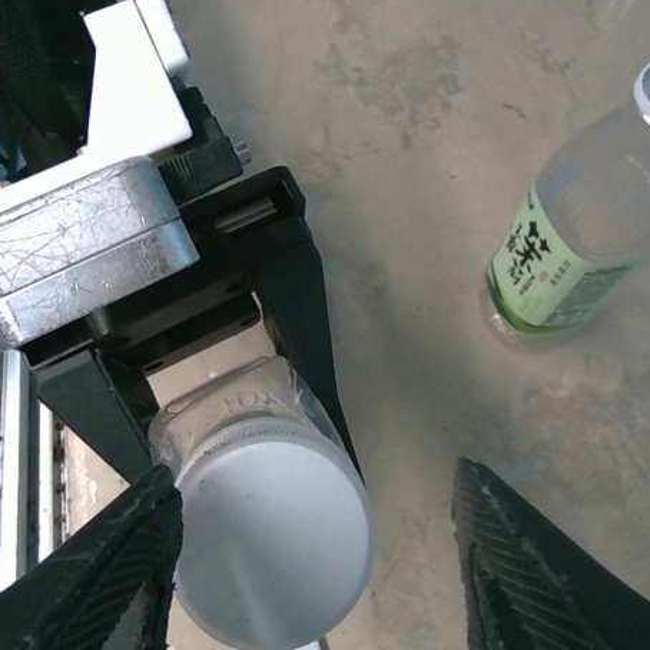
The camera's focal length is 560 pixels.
Question: what in-plane offset gets the end effector aligned with the slim bottle in the wrist cam view
(Unit: cm)
Answer: 12.6 cm to the right; 0.6 cm up.

Question: what in-plane offset gets the end effector aligned with the white round plastic cap at (x=275, y=560) in the wrist cam view
(Unit: cm)
Answer: 0.8 cm to the left; 1.4 cm down.

Question: Tell me how much farther the gripper must advance to line up with the slim bottle. (Unit: cm)
Answer: Approximately 16.1 cm.

Question: How far are you from the label? Measure from the fingertips. (Unit: cm)
Answer: Approximately 23.7 cm.

Question: Find the depth of the white round plastic cap at (x=275, y=560). (Unit: cm)
Answer: Approximately 10.1 cm.

